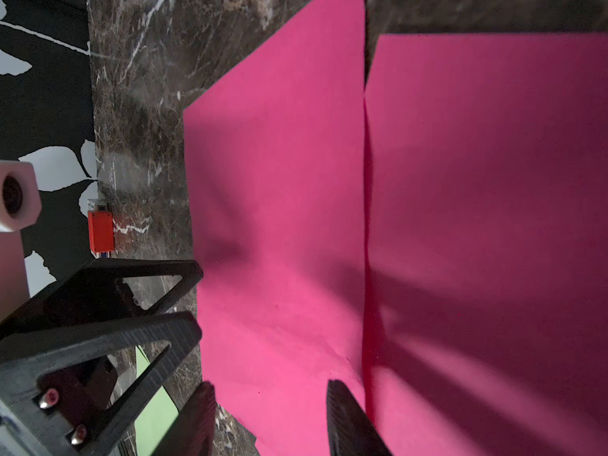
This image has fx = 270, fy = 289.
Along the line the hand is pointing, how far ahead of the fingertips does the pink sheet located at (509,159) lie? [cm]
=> around 0.9 cm
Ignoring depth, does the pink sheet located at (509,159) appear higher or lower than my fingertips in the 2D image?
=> higher
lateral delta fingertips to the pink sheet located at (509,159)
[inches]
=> 2.5 in right
